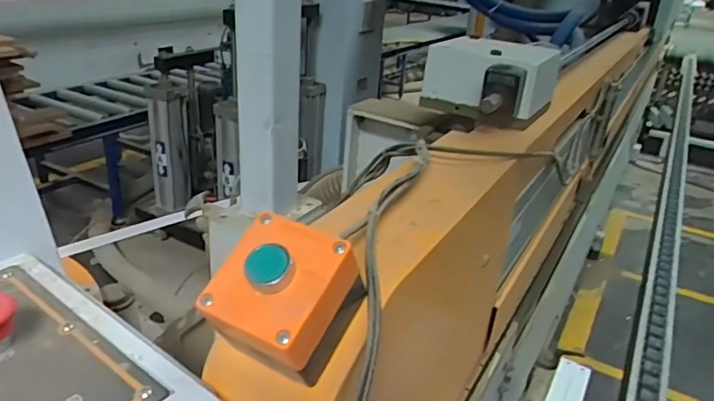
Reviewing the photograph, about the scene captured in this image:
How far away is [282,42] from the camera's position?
655 millimetres

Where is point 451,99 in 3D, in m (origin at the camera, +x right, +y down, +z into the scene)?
(0.135, -0.145, 0.772)

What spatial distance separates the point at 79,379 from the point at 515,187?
535mm

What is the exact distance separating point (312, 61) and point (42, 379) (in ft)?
8.070

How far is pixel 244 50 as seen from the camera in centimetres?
67.0

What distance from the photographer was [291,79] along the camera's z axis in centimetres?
68.7

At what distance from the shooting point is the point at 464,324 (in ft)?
2.603

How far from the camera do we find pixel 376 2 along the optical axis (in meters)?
2.653

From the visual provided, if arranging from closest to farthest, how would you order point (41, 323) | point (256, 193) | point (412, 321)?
1. point (41, 323)
2. point (256, 193)
3. point (412, 321)

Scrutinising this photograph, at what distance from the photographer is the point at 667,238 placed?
4.299 ft

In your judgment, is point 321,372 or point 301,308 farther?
point 321,372

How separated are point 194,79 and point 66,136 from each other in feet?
2.049

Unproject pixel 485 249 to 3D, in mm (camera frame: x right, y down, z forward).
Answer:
(179, 68, 749)

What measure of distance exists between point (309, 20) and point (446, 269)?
2.072m

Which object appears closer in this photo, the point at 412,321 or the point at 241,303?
the point at 241,303

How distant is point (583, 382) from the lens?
836 millimetres

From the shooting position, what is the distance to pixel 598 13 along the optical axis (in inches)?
71.08

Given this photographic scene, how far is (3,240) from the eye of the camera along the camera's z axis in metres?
0.428

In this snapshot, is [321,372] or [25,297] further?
[25,297]

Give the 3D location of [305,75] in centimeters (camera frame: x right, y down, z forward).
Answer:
(-25.3, -61.8, 266.1)

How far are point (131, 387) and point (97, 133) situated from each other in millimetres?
2605

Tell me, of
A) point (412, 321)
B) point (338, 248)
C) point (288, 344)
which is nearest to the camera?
point (288, 344)

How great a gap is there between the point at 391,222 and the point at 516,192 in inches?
11.34
